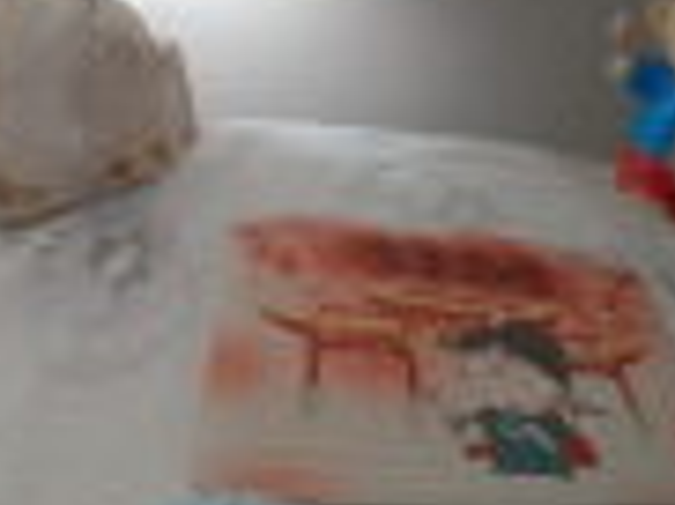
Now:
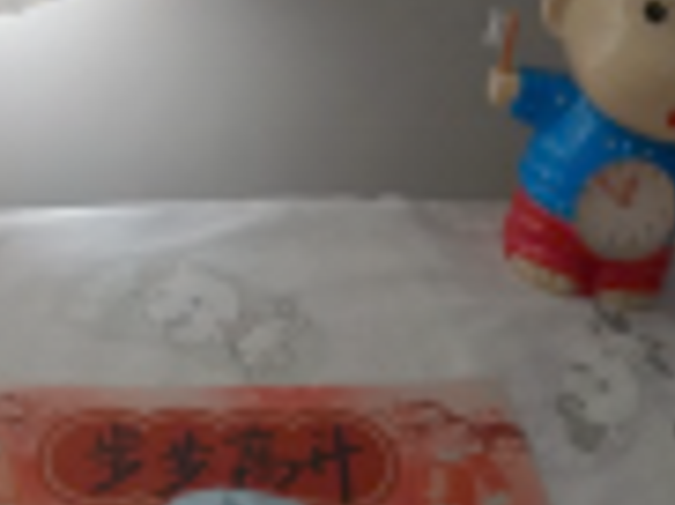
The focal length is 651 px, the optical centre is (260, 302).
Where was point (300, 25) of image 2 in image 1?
[457, 23]
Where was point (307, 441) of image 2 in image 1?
[508, 264]
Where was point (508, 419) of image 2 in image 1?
[633, 273]
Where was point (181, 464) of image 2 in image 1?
[429, 264]
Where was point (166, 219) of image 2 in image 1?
[379, 138]
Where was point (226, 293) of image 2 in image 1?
[434, 184]
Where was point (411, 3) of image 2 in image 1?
[543, 14]
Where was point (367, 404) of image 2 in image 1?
[541, 252]
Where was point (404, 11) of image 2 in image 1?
[537, 19]
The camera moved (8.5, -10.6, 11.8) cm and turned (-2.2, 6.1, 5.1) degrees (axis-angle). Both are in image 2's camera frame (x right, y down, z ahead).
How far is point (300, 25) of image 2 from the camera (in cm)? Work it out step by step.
Same point in image 1: (457, 23)
Lens distortion: too large to triangulate
Estimated depth ~ 54.7 cm
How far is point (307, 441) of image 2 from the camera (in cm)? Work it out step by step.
Same point in image 1: (508, 264)
Lens distortion: too large to triangulate
Estimated depth ~ 26.4 cm
